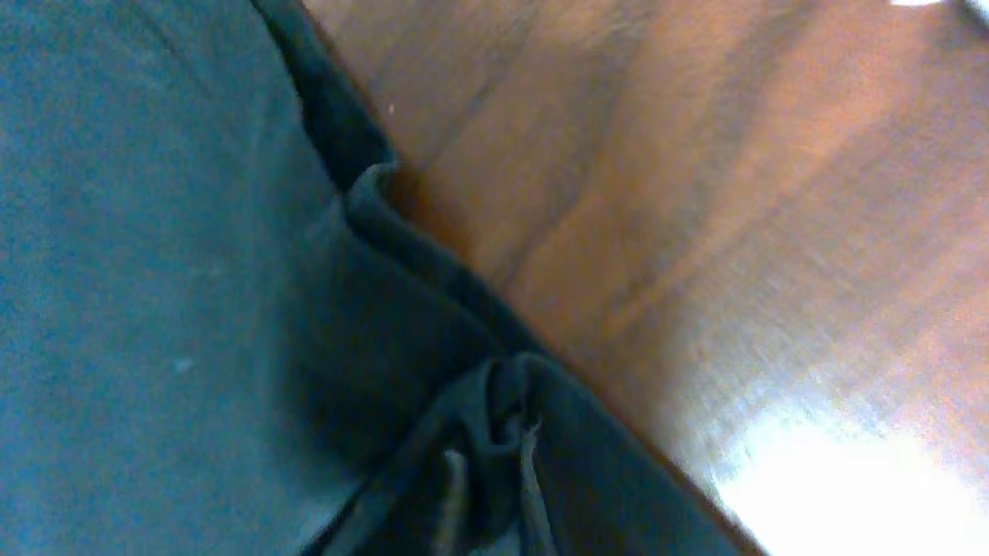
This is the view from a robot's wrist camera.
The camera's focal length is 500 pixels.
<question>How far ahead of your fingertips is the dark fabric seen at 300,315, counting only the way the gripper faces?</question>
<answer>Something like 0.6 inches.</answer>
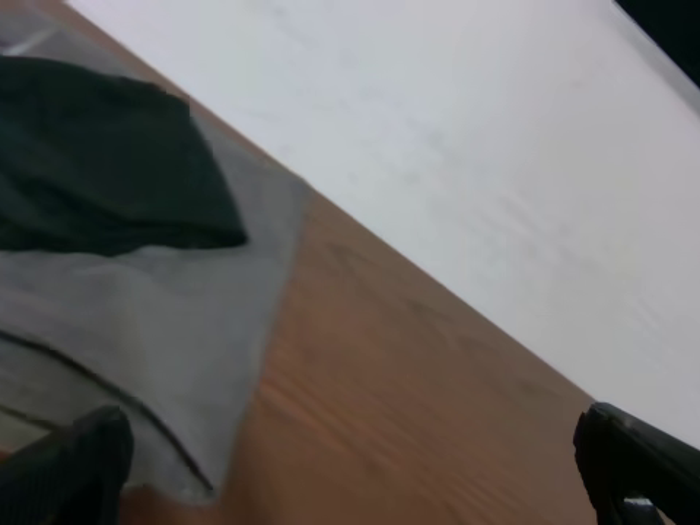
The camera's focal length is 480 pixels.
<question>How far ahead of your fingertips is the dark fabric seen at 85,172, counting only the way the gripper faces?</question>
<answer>Something like 7.3 inches.</answer>
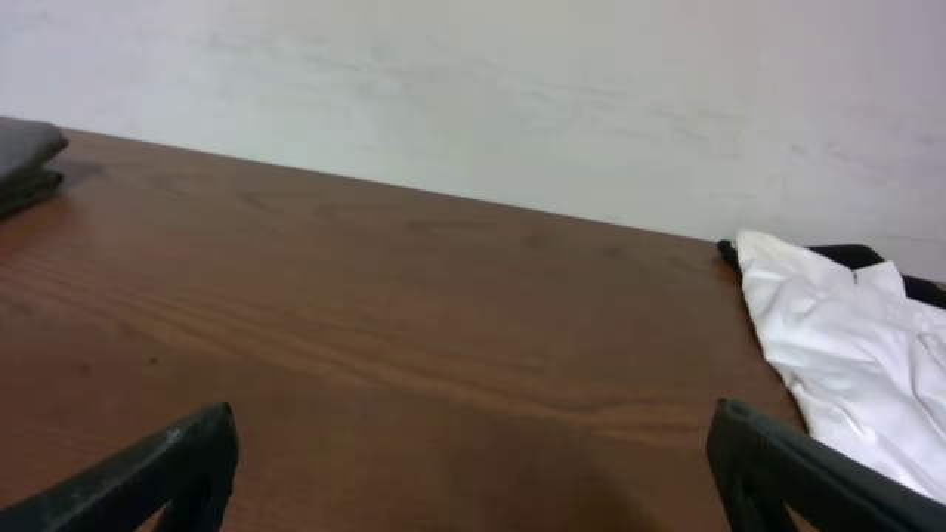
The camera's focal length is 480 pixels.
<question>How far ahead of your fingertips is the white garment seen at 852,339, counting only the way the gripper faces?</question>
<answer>Something like 10.0 inches.</answer>
